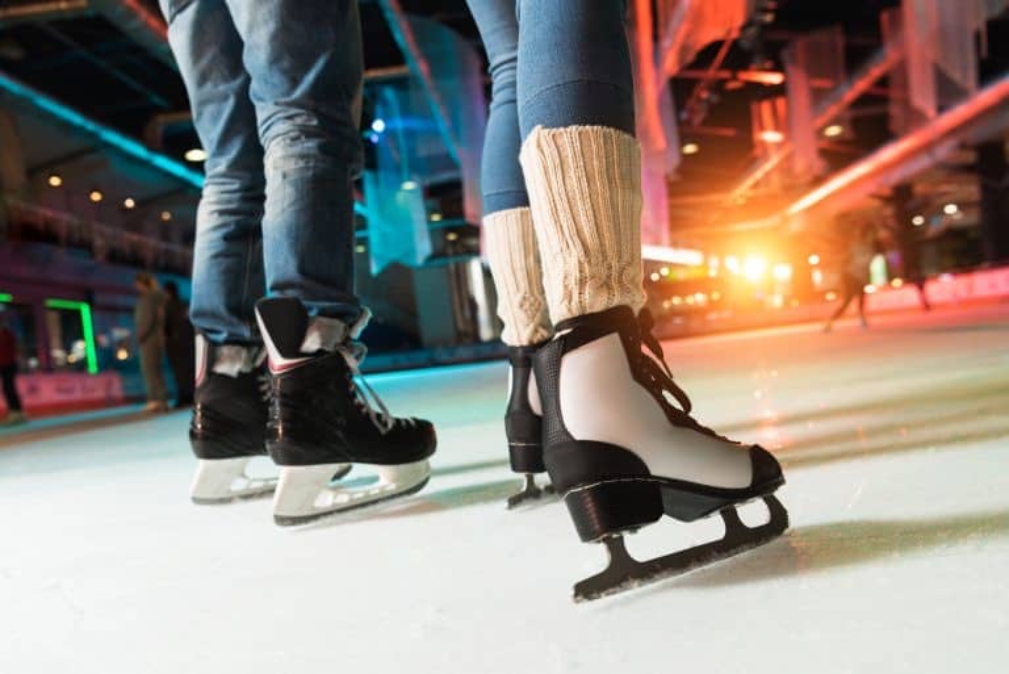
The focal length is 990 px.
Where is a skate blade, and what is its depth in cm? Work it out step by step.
Location: (682, 559)
Endpoints: (574, 590), (787, 519)
Apparent size = √((787 - 574)² + (590 - 519)²) = 225 px
Actual size ≈ 19.9 cm
Distance = focal length × actual size / apparent size = 990 × 19.9 / 225 = 87.6 cm
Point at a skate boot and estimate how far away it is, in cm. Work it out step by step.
Location: (641, 451)
Endpoints: (557, 325), (715, 559)
Apparent size = √((715 - 557)² + (559 - 325)²) = 282 px
Actual size ≈ 26.2 cm
Distance = focal length × actual size / apparent size = 990 × 26.2 / 282 = 92.0 cm
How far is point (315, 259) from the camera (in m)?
1.287
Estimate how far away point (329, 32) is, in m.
1.320
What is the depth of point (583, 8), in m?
0.962
